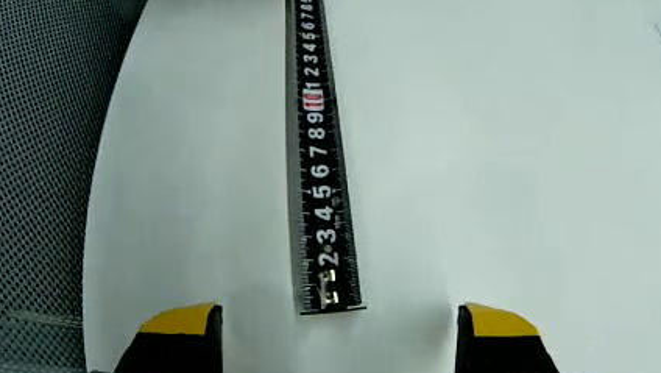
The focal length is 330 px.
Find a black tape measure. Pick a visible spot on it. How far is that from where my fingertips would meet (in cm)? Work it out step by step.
Where the fingertips would meet: at (348, 293), depth ≈ 12.5 cm
Black tape measure: at (326, 270), depth ≈ 13.0 cm
Ahead = object depth - fingertip depth = 13.0 - 12.5 = 0.5 cm
Right of the fingertips ≈ -0.9 cm
Down from the fingertips ≈ -0.9 cm
Total distance = √(ahead² + right² + down²) = √(0.5² + (-0.9)² + (-0.9)²) = 1.4 cm
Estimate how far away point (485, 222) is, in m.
0.15
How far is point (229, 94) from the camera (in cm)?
18.0
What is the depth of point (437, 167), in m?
0.16
